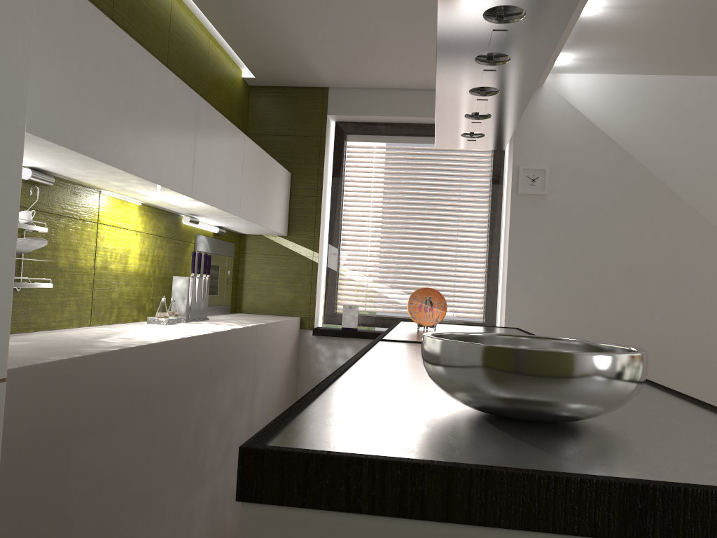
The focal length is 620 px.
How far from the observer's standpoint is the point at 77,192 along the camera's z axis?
233cm

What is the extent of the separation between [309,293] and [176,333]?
1.89 meters

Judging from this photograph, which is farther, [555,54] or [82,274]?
[555,54]

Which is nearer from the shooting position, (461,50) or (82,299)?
(461,50)

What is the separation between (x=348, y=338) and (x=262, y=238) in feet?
2.98

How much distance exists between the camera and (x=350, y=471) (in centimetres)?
60

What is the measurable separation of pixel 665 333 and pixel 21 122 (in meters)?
3.71

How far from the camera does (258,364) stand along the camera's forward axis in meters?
3.22

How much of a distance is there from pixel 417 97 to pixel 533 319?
1.66 m

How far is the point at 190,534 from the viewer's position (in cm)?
240

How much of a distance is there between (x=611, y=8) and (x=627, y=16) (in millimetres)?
138

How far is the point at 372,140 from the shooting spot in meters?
4.40

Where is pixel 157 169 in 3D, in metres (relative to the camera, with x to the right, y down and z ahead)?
(-0.72, -0.36, 2.24)

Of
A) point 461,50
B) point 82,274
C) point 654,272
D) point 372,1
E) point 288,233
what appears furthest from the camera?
point 288,233

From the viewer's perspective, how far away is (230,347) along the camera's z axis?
2752mm

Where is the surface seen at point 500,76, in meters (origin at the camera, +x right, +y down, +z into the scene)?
(0.44, -0.60, 1.94)

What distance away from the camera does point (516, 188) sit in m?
3.99

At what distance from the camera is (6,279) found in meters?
1.28

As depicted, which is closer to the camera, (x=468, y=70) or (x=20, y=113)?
(x=20, y=113)

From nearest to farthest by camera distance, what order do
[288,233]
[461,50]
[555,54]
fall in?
[461,50], [555,54], [288,233]

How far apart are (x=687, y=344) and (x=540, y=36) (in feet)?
9.51

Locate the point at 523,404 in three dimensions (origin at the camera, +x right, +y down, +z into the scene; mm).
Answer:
(205, 168, 771)

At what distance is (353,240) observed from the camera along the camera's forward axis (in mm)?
4401
